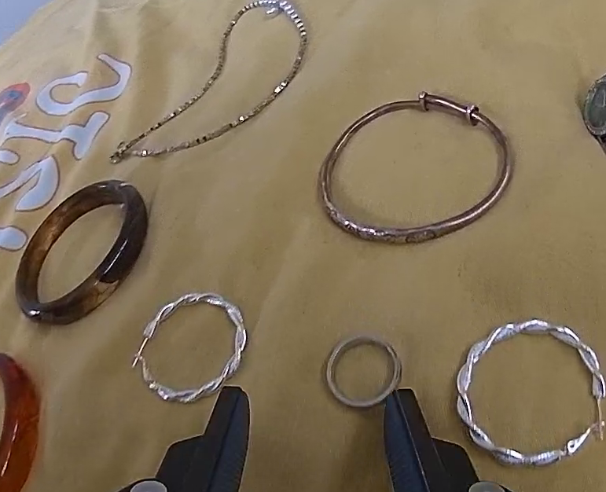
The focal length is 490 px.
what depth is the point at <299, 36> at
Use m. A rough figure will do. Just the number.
0.25
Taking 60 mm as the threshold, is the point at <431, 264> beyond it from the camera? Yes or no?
Yes.
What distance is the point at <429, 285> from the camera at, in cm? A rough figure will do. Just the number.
14
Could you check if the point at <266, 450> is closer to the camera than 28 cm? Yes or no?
Yes.
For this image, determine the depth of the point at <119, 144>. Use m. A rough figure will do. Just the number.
0.25
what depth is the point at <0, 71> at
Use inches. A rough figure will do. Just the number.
19
